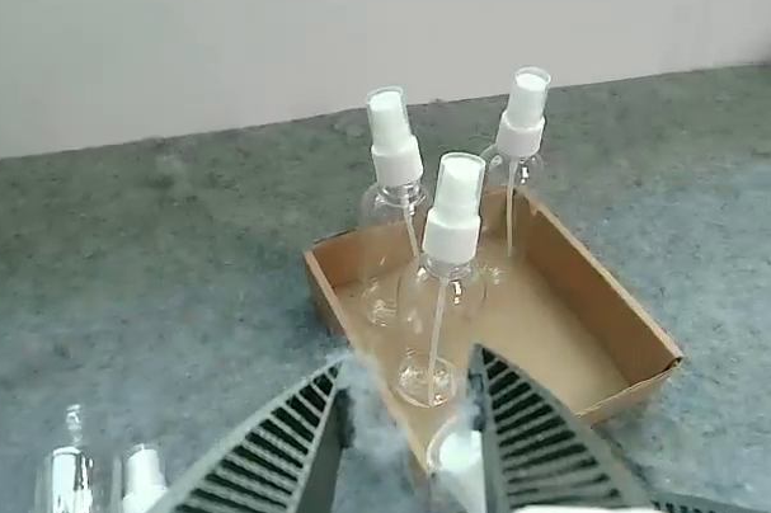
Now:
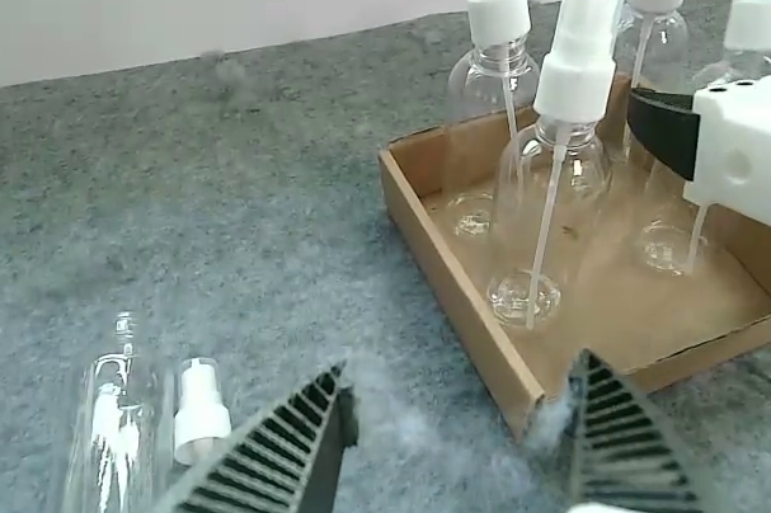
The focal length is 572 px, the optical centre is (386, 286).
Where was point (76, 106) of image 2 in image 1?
[19, 190]
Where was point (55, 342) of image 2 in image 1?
[5, 429]
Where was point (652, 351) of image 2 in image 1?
hidden
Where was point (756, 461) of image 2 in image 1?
hidden
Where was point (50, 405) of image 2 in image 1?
[6, 490]
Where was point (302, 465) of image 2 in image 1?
on the gripper
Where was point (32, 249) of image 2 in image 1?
out of view
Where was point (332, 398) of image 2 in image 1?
on the gripper
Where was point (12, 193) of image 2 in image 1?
out of view
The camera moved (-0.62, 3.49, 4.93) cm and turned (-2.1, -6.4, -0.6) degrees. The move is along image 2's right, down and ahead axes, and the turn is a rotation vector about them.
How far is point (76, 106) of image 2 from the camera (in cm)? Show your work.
In image 1: (19, 190)
Lens distortion: small
Corrected for the turn = (19, 190) rotated by (2.1, 6.4, 0.6) degrees = (102, 172)
Shift in y = 172 - 106 = 66 px
Pixels from centre = 172 - 286 = -114 px
Depth = (focal length · move down - pixels from centre · move ahead) / shift = (572 · 3.49 - (-114) · 4.93) / 66 = (1996.28 - (-562.02)) / 66 = 2558.3 / 66 = 38.8 cm
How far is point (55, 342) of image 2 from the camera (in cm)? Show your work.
In image 1: (5, 429)
Lens distortion: small
Corrected for the turn = (5, 429) rotated by (2.1, 6.4, 0.6) degrees = (92, 395)
Shift in y = 395 - 342 = 53 px
Pixels from centre = 395 - 286 = 109 px
Depth = (focal length · move down - pixels from centre · move ahead) / shift = (572 · 3.49 - 109 · 4.93) / 53 = (1996.28 - 537.37) / 53 = 1458.91 / 53 = 27.5 cm
